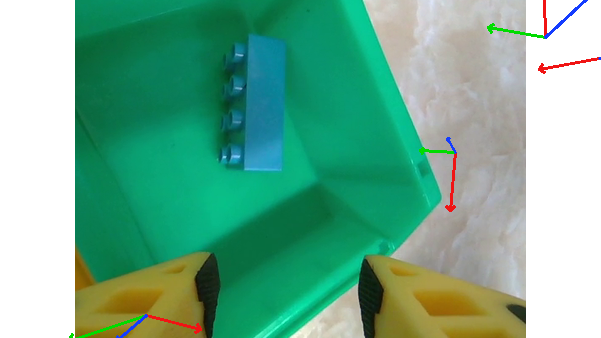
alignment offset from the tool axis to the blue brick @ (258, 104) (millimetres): left 14, up 23
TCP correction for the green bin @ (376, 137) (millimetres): right 38, up 13
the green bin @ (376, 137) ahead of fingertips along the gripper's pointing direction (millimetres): 63
